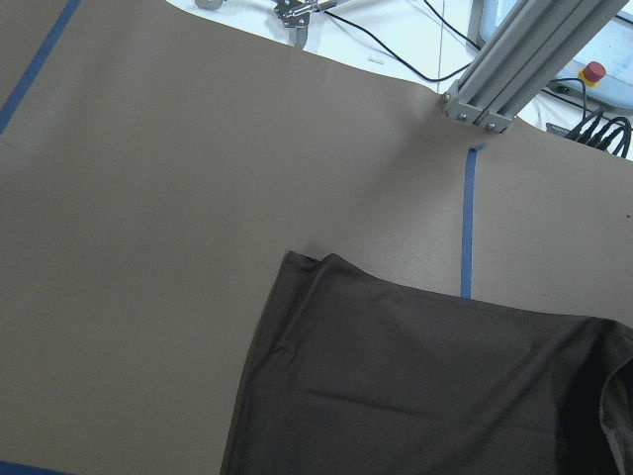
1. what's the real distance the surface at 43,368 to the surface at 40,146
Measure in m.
0.170 meters
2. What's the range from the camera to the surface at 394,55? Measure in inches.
25.5 inches
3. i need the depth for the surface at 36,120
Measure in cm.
36.2 centimeters
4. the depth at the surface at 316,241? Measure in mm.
382 millimeters
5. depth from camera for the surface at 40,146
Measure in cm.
35.5 centimeters
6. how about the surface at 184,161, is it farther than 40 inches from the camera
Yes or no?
no
